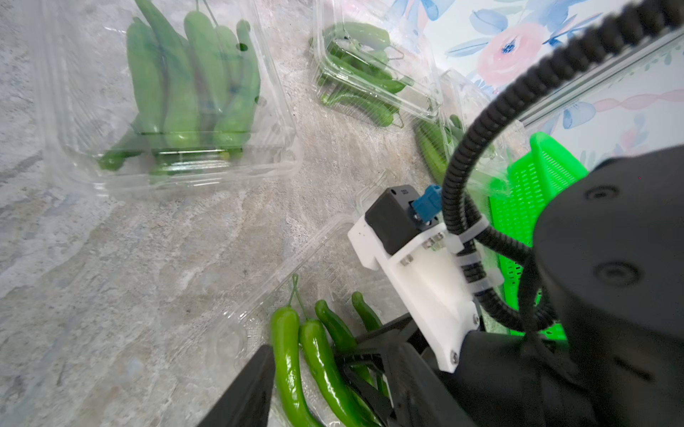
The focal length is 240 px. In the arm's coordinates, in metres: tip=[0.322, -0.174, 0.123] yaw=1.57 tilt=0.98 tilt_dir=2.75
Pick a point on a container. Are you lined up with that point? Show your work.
Container: at (184, 150)
Going straight down, the gripper lands at: (273, 342)
Offset right in the image ≈ -0.078 m
Offset up in the image ≈ 0.112 m
Image right, in the arm's axes = (cos(yaw), sin(yaw)) = (cos(1.57), sin(1.57)) = (0.001, 1.000)
Image up, in the arm's axes = (-sin(yaw), cos(yaw)) = (-1.000, 0.001)
Move = offset right × image right + offset up × image up = -0.078 × (0.001, 1.000) + 0.112 × (-1.000, 0.001) = (-0.112, -0.078) m
Target = tip + move = (0.322, -0.174) + (-0.112, -0.078) = (0.210, -0.252) m
Length of the move = √((-0.112)² + (-0.078)²) = 0.136 m
Lined up (within 0.02 m)? 0.136 ≥ 0.02, so no
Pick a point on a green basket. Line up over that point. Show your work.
Green basket: at (547, 171)
Going straight down, the gripper lands at: (273, 342)
Offset right in the image ≈ 0.332 m
Offset up in the image ≈ 0.190 m
Image right, in the arm's axes = (cos(yaw), sin(yaw)) = (cos(1.57), sin(1.57)) = (0.001, 1.000)
Image up, in the arm's axes = (-sin(yaw), cos(yaw)) = (-1.000, 0.001)
Move = offset right × image right + offset up × image up = 0.332 × (0.001, 1.000) + 0.190 × (-1.000, 0.001) = (-0.190, 0.332) m
Target = tip + move = (0.322, -0.174) + (-0.190, 0.332) = (0.132, 0.158) m
Length of the move = √((-0.190)² + 0.332²) = 0.383 m
Lined up to begin with (within 0.02 m)? 0.383 ≥ 0.02, so no
